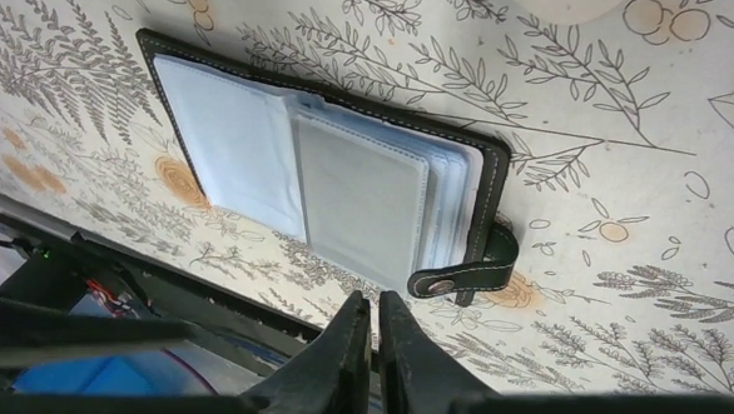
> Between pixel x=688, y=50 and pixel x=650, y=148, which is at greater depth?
Pixel x=650, y=148
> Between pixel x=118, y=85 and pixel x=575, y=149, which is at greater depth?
Pixel x=118, y=85
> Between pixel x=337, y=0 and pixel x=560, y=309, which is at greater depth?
Pixel x=560, y=309
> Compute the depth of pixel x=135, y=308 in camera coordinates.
53.9 cm
